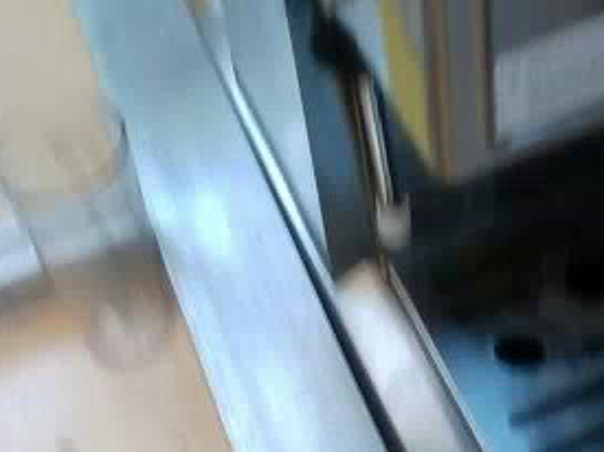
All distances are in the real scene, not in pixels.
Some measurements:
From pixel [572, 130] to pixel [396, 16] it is 56 mm.
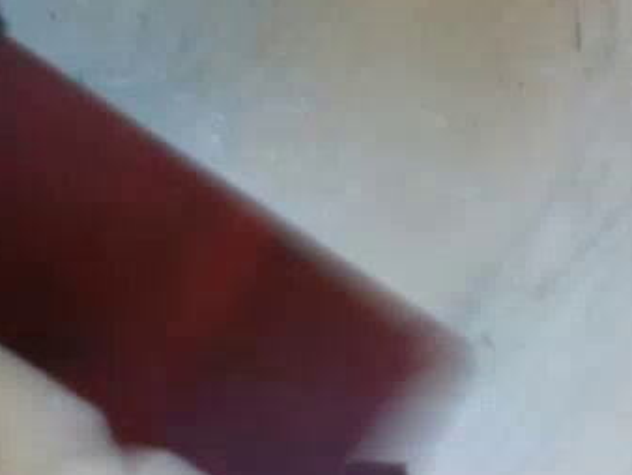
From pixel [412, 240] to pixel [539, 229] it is 39 mm.
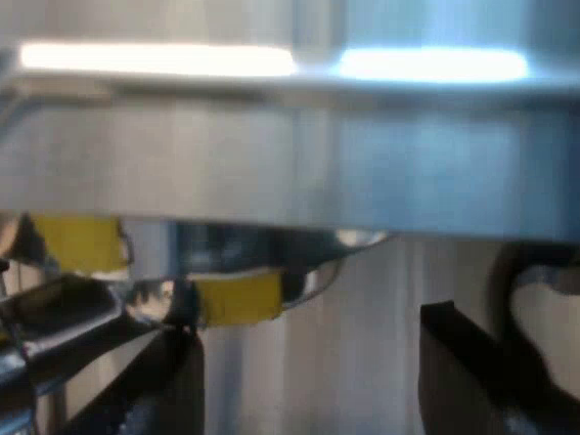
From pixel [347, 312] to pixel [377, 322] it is 11 mm.
